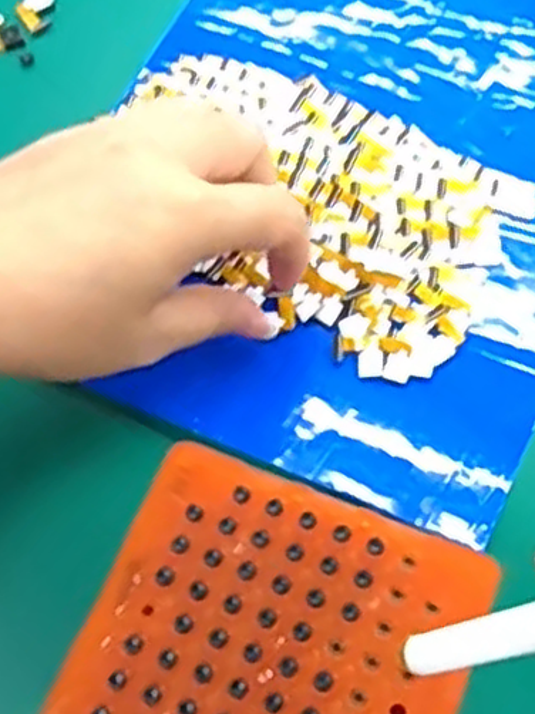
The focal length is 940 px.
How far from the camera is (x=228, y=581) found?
228 millimetres

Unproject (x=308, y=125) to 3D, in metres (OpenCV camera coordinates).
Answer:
(0.016, -0.089, 0.362)

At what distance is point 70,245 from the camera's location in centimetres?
24.9

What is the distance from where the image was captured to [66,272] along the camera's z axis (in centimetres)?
25.0

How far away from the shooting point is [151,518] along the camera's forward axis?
0.235 meters

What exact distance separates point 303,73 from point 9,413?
0.173m

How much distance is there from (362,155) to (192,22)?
9.8 centimetres

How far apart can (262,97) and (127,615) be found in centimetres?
21.8

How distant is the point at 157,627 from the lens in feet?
0.737

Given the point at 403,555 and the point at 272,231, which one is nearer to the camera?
the point at 403,555

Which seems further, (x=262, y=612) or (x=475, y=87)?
(x=475, y=87)

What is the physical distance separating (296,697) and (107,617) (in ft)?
0.160

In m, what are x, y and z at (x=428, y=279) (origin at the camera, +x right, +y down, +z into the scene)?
(0.058, -0.028, 0.332)

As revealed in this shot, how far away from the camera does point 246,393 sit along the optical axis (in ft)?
1.063

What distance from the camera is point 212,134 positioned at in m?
0.286

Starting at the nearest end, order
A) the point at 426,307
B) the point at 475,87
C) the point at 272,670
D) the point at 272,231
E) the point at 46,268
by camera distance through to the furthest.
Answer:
1. the point at 272,670
2. the point at 46,268
3. the point at 272,231
4. the point at 426,307
5. the point at 475,87

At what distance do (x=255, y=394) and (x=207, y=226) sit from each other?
77 mm

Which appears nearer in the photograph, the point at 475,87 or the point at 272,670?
the point at 272,670

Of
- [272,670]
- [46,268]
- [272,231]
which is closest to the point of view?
[272,670]

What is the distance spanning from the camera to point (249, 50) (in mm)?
381

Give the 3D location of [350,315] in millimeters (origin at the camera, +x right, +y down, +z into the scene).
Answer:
(30, -15, 329)

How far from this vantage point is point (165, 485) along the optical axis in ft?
0.782

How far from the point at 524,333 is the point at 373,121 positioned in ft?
0.338
